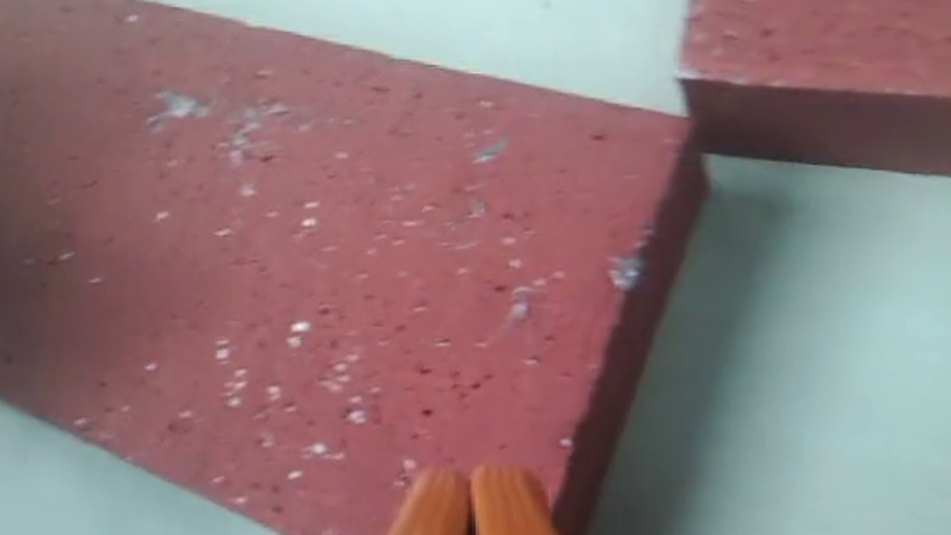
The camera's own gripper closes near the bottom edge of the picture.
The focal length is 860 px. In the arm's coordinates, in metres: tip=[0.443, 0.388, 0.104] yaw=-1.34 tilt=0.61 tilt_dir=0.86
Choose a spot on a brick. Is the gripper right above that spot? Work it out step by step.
Brick: pixel (295, 269)
Spot straight below the gripper: (634, 476)
Error right in the picture ≈ -0.080 m
Error up in the picture ≈ 0.053 m
Picture right, in the arm's axes = (cos(yaw), sin(yaw)) = (cos(-1.34), sin(-1.34)) = (0.229, -0.973)
Picture up, in the arm's axes = (-sin(yaw), cos(yaw)) = (0.973, 0.229)
Move = error right × picture right + error up × picture up = -0.080 × (0.229, -0.973) + 0.053 × (0.973, 0.229) = (0.033, 0.090) m
Goal = tip + move = (0.443, 0.388) + (0.033, 0.090) = (0.476, 0.478) m
Distance to move = √(0.033² + 0.090²) = 0.096 m
Lined up (within 0.02 m)? 0.096 ≥ 0.02, so no
